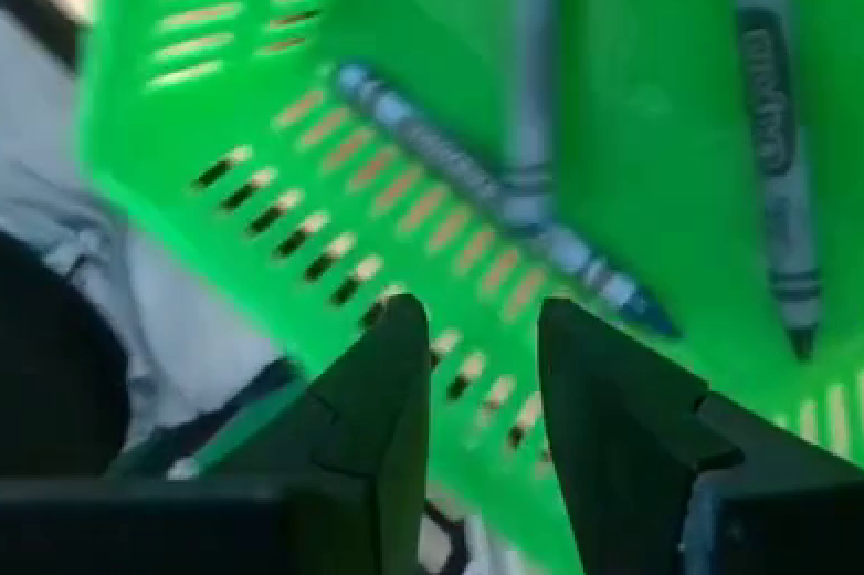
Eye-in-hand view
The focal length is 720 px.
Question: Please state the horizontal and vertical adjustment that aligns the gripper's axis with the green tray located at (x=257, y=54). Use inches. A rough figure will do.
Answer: left 2, then up 1

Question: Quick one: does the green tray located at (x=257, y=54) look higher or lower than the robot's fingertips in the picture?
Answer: higher

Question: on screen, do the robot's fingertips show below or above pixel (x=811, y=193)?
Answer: below

